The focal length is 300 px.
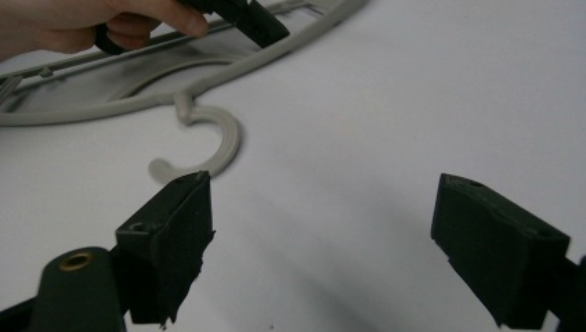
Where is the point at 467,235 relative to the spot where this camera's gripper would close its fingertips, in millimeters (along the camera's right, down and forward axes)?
(39, 11, -30)

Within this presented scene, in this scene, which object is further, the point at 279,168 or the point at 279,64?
the point at 279,64

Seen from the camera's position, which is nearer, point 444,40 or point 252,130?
point 252,130

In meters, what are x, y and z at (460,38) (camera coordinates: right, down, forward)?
(0.140, -0.106, 0.246)

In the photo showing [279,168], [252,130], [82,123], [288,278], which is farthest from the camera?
[82,123]

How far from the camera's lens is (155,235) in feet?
0.210

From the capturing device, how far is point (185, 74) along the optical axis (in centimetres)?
25.6

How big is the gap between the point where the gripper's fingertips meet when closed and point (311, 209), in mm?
54

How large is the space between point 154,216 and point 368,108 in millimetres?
170

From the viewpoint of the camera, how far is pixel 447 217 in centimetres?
9.1

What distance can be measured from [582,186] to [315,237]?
5.56 inches

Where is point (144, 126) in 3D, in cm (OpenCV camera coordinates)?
(-10.9, -3.0, 22.0)

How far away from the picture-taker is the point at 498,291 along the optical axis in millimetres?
72

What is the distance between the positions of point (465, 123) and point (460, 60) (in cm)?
6.9

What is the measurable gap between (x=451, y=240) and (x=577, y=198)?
115 millimetres

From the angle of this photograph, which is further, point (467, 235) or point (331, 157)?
point (331, 157)

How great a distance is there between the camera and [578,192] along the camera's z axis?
15.3 centimetres

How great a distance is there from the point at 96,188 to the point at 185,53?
0.149m

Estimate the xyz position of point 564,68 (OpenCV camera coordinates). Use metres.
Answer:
(0.191, -0.069, 0.209)

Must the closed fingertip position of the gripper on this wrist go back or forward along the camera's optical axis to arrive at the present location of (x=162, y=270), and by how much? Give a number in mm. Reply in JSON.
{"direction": "back", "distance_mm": 46}

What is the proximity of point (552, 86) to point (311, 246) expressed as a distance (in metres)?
0.197

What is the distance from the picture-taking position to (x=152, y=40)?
0.292 m

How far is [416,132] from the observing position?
0.623ft

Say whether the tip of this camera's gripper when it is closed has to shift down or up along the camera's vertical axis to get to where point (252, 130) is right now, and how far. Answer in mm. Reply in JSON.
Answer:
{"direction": "up", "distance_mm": 33}

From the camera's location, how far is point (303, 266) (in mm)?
146

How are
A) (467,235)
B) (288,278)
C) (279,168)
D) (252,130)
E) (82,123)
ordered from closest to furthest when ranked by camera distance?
(467,235)
(288,278)
(279,168)
(252,130)
(82,123)

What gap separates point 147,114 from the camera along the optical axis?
0.750ft
